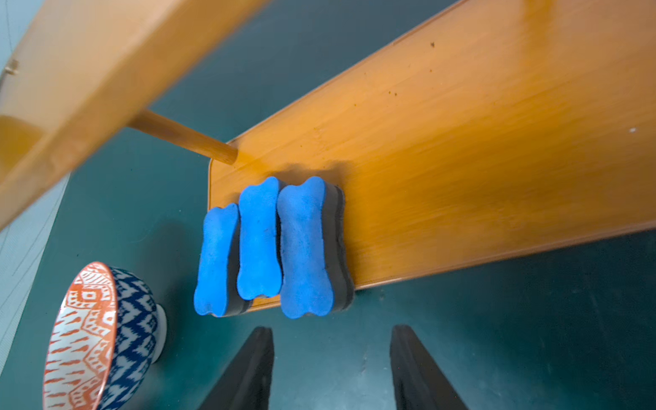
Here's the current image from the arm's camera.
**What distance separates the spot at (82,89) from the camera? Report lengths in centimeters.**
Maybe 8.6 centimeters.

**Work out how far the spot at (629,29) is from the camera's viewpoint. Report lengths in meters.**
It's roughly 0.129 meters from the lens.

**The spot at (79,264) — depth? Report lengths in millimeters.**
Roughly 389 millimeters from the viewpoint.

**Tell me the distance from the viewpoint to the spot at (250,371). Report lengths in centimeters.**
It's about 7.5 centimeters away.

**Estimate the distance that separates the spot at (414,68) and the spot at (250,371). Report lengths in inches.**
Somewhere around 7.0 inches.

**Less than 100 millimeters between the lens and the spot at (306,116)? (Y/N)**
N

